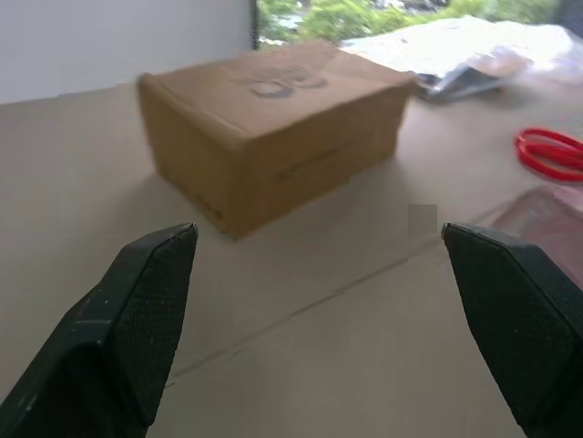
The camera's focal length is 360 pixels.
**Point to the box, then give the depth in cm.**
(272,123), 24 cm

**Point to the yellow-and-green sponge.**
I'd need a view that shows the yellow-and-green sponge, and this one doesn't.

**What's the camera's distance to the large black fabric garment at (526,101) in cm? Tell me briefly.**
I can't find the large black fabric garment in this picture.

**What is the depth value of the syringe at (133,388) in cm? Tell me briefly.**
This photo doesn't show any syringe.

